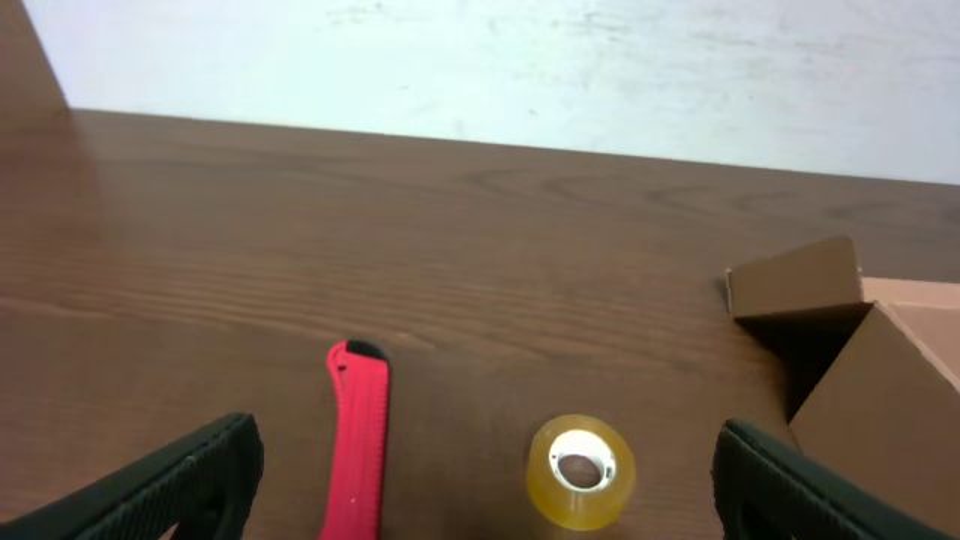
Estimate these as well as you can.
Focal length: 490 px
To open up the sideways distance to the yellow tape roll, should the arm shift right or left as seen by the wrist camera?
left
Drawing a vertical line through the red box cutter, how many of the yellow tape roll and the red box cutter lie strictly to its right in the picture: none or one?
one
